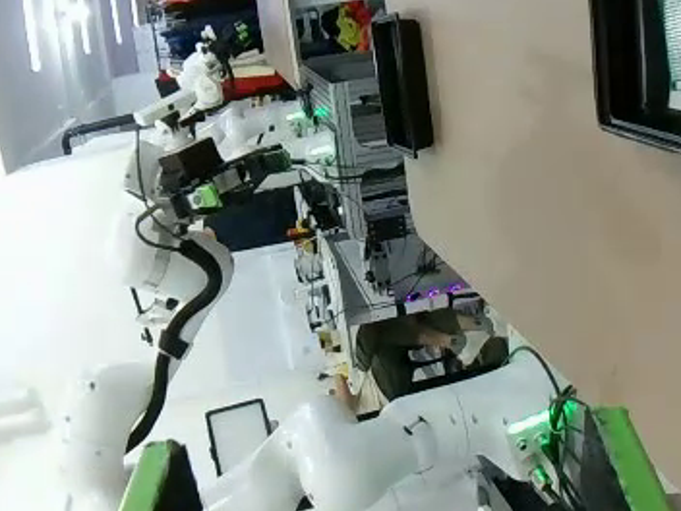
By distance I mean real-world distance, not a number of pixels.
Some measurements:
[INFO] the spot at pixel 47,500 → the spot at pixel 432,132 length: 4.11 meters
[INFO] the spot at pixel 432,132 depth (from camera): 0.88 meters
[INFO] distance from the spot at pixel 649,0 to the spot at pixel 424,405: 0.74 meters
